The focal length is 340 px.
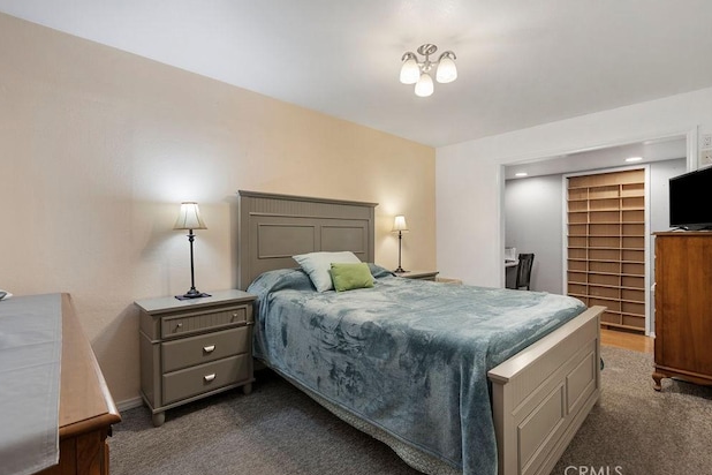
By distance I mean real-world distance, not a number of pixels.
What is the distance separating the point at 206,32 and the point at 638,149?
4600mm

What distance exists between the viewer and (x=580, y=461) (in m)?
1.79

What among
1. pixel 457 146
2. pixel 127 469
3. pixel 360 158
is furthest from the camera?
pixel 457 146

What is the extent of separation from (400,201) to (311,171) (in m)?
1.42

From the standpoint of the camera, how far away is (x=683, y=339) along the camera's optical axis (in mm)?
2554

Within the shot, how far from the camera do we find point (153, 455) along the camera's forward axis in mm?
1872

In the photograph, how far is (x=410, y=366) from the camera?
155cm

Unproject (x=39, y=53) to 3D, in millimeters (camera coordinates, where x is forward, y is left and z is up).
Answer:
(2107, 1946, 1131)

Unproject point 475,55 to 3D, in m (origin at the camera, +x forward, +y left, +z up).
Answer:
(2.43, -0.84, 1.29)

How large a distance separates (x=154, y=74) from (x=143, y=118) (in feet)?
1.15

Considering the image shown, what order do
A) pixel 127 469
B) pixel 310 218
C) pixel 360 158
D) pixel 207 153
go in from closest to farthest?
1. pixel 127 469
2. pixel 207 153
3. pixel 310 218
4. pixel 360 158

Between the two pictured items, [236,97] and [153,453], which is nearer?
[153,453]

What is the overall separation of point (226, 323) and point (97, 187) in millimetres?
1257

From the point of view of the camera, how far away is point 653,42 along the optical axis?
2.25 m

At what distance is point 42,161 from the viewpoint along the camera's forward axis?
6.92ft

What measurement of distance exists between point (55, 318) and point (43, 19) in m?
1.89

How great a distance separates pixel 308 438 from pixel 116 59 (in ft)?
9.20

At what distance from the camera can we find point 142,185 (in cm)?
248

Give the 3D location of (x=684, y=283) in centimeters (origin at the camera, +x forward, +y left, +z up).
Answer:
(255, -244, -34)

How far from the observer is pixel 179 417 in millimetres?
2263

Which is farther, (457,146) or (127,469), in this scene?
(457,146)

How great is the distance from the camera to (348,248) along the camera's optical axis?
3694 millimetres

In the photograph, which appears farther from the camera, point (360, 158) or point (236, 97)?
point (360, 158)
